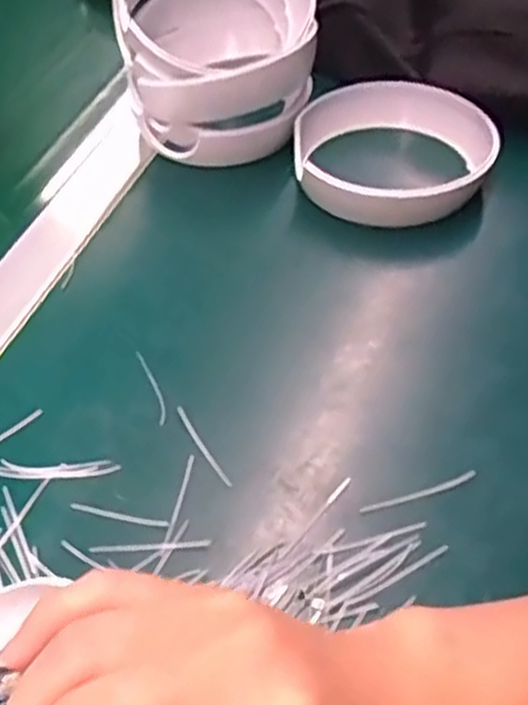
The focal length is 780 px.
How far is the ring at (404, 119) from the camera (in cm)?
47.2
